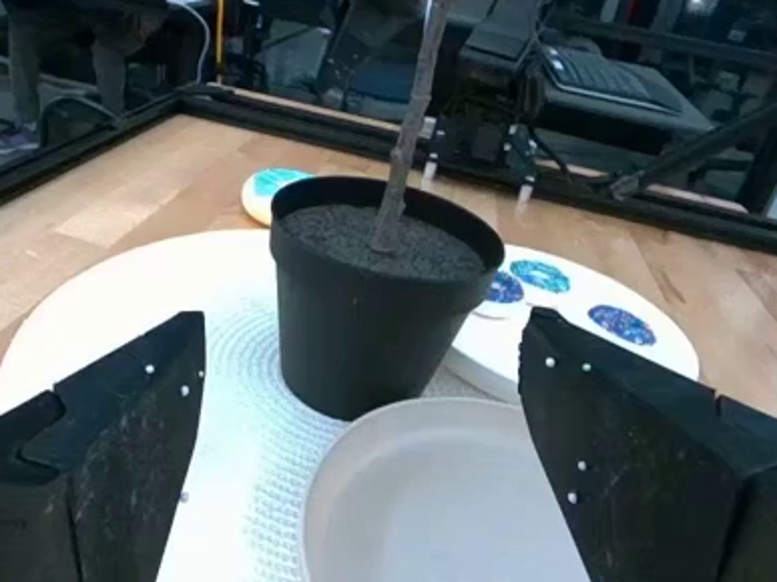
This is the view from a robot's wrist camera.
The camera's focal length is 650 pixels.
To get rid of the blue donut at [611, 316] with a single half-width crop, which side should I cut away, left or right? right
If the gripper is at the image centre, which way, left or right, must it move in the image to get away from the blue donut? left
